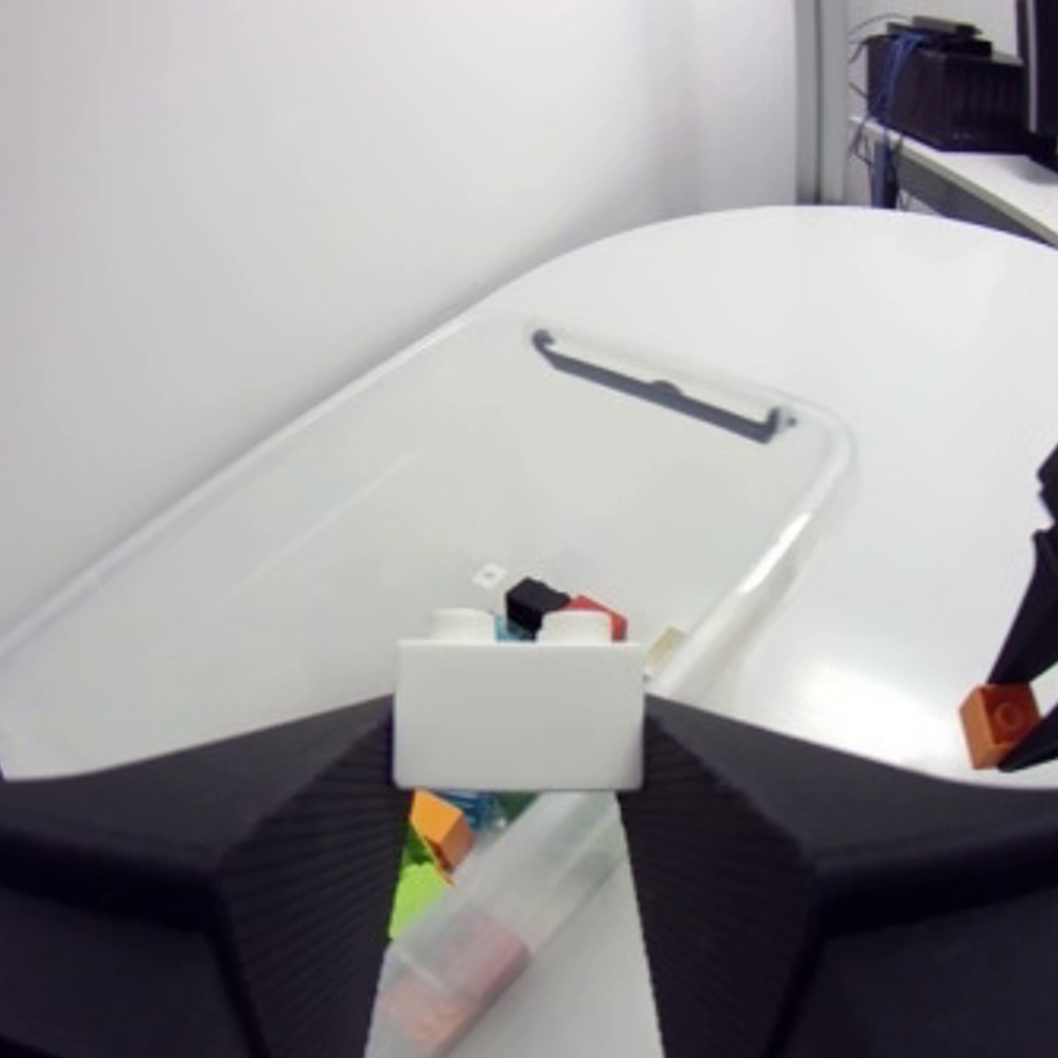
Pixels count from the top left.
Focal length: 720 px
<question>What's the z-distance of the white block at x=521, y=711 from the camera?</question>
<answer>3.7 inches.</answer>
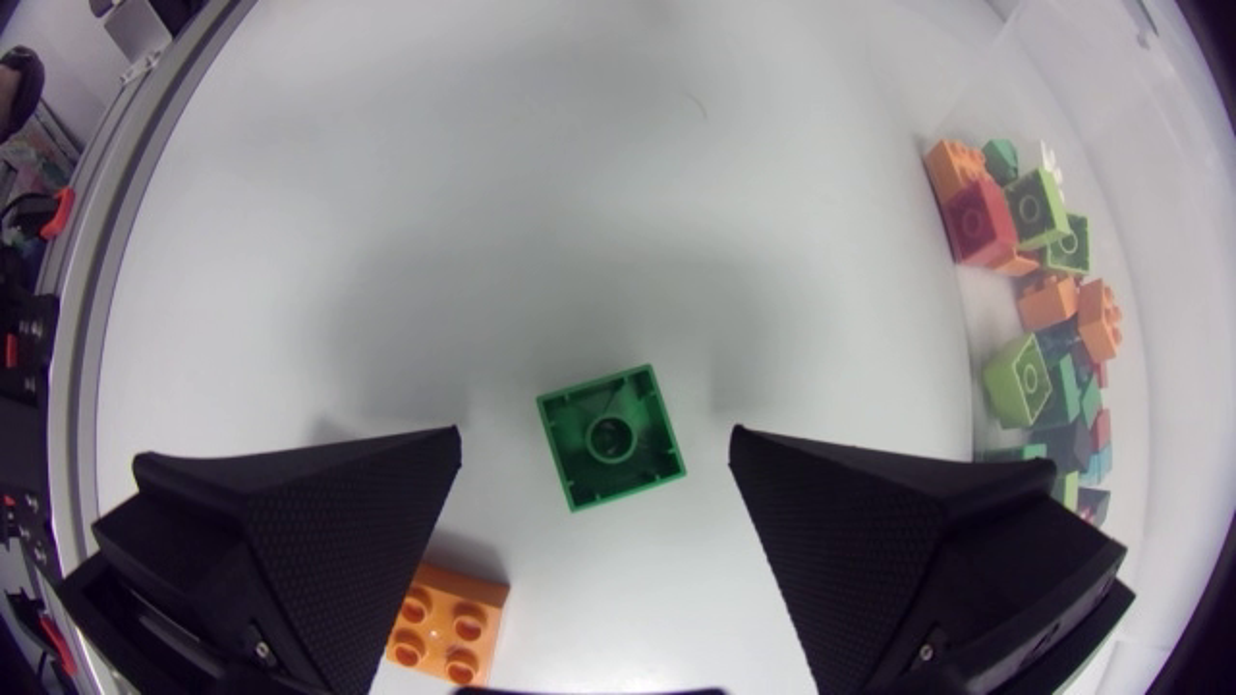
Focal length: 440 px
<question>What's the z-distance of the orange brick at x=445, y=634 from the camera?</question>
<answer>3.7 inches.</answer>
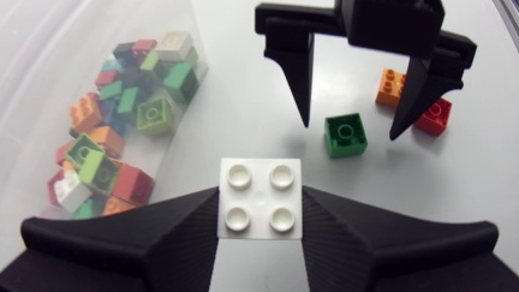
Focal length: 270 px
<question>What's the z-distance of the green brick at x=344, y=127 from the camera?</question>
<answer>8.9 inches.</answer>
